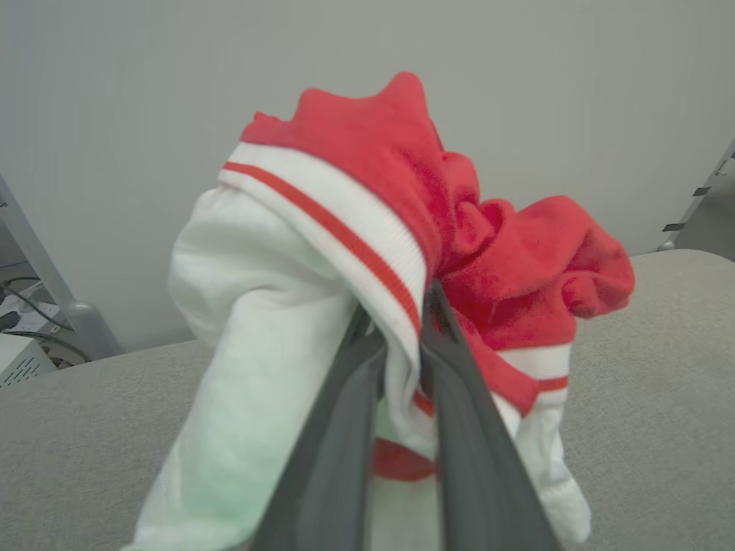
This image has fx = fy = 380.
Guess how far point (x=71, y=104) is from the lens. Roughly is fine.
0.39 m
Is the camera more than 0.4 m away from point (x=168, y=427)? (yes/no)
no
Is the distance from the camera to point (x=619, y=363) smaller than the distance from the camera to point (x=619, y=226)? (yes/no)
yes
